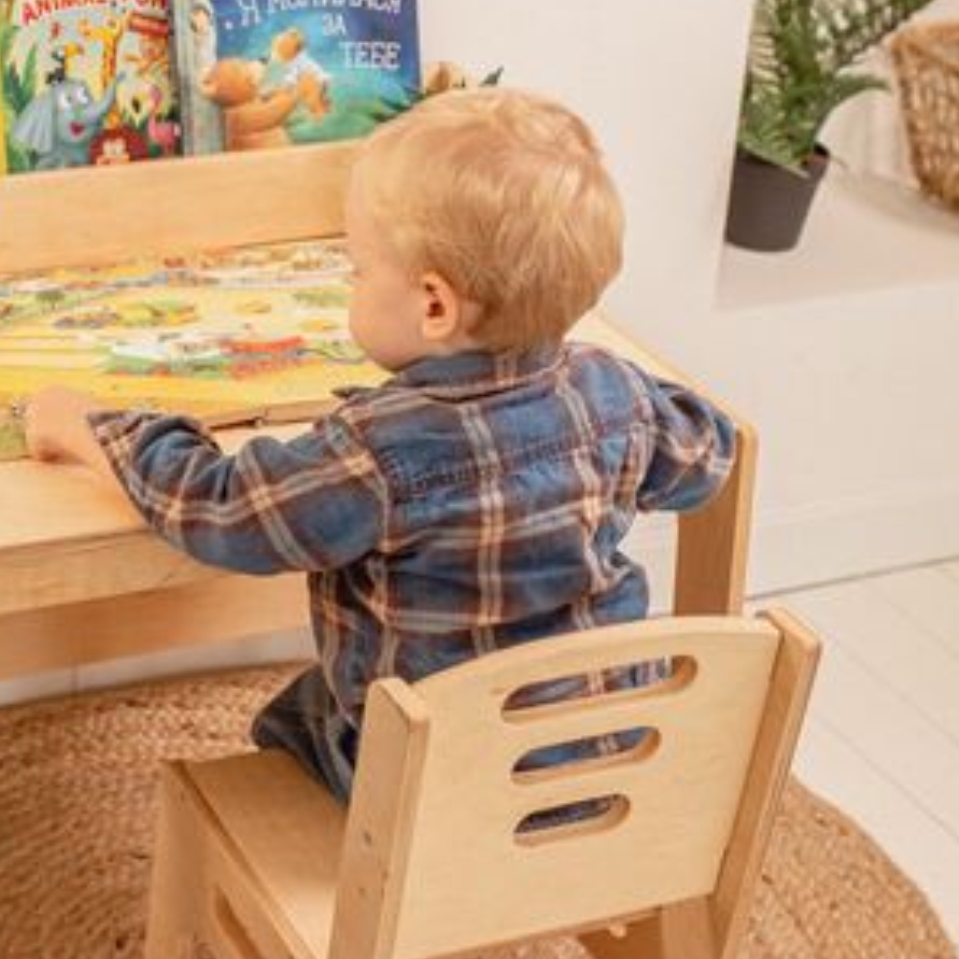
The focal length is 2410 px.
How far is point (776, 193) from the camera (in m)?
2.730
